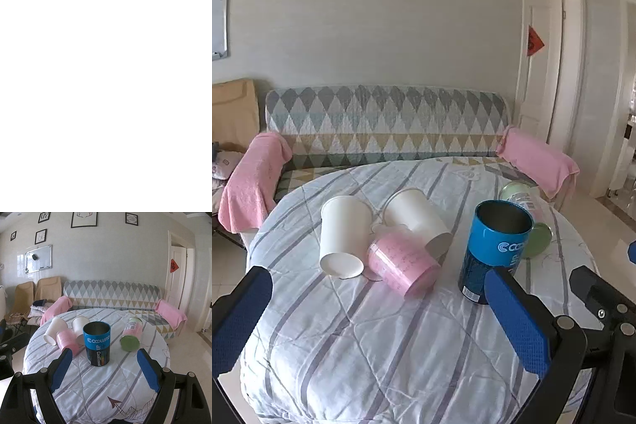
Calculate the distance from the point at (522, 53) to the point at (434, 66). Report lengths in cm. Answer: ~80.4 cm
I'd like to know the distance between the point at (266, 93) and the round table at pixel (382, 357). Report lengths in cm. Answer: ~153.6 cm
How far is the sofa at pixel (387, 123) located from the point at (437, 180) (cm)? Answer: ~96.3 cm
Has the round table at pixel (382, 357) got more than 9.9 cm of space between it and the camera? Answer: yes
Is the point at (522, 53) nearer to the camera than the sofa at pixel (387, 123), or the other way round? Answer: the sofa at pixel (387, 123)
